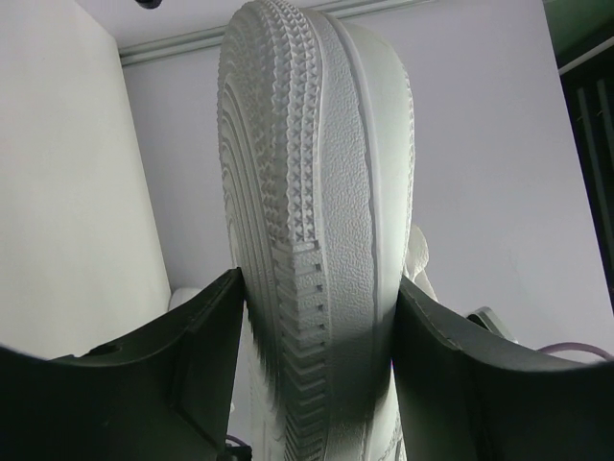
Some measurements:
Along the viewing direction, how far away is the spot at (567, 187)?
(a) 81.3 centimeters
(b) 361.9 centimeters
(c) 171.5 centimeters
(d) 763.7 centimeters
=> a
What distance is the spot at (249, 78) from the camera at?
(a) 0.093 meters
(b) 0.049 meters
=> a
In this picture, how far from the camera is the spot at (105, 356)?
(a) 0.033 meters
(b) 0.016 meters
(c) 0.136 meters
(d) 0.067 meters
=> d
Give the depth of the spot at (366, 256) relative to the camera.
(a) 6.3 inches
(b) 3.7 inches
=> b
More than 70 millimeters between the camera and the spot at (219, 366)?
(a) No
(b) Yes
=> b
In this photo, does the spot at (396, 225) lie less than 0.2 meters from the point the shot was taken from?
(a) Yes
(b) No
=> a
